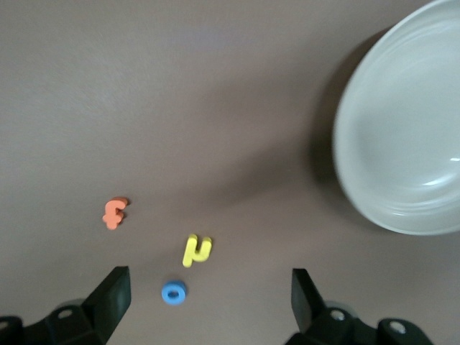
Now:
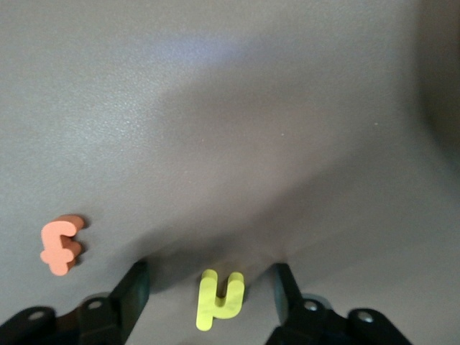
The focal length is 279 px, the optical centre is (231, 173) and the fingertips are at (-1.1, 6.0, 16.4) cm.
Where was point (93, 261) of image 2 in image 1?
[129, 223]
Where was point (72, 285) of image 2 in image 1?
[116, 235]
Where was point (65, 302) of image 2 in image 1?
[111, 244]
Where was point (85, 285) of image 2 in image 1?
[123, 235]
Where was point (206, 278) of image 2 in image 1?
[191, 239]
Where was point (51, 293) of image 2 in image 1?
[105, 238]
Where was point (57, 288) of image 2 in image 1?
[108, 236]
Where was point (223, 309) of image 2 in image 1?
[198, 256]
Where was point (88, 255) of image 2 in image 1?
[127, 219]
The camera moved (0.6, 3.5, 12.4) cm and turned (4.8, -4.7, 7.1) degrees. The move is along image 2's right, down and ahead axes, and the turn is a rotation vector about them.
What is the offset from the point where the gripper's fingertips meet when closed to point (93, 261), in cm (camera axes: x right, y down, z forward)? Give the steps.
In image 1: (129, 223)
Lens distortion: small
Corrected for the turn = (129, 223) rotated by (-4.8, 4.7, -7.1) degrees = (161, 257)
Shift in x = 161 - 93 = 68 px
Pixels from centre = 161 - 231 = -70 px
Depth = (focal length · move right - pixels from centre · move ahead) / shift = (279 · 0.6 - (-70) · 12.4) / 68 = (167.4 - (-868)) / 68 = 1035.4 / 68 = 15.2 cm
Right of the camera ≈ -7.6 cm
Down from the camera ≈ 4.9 cm
Offset = (right, down, depth) - fingertips = (-7.6, 4.9, 15.2) - (-1.1, 6.0, 16.4) = (-6.5, -1.1, -1.2) cm
Would the fingertips close on that exact spot? no
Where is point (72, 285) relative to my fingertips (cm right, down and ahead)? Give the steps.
In image 1: (116, 235)
Lens distortion: small
Corrected for the turn = (116, 235) rotated by (-4.8, 4.7, -7.1) degrees = (149, 270)
Shift in x = 149 - 72 = 77 px
Pixels from centre = 149 - 231 = -82 px
Depth = (focal length · move right - pixels from centre · move ahead) / shift = (279 · 0.6 - (-82) · 12.4) / 77 = (167.4 - (-1016.8)) / 77 = 1184.2 / 77 = 15.4 cm
Right of the camera ≈ -8.9 cm
Down from the camera ≈ 6.3 cm
Offset = (right, down, depth) - fingertips = (-8.9, 6.3, 15.4) - (-1.1, 6.0, 16.4) = (-7.8, 0.3, -1.0) cm
Would the fingertips close on that exact spot? no
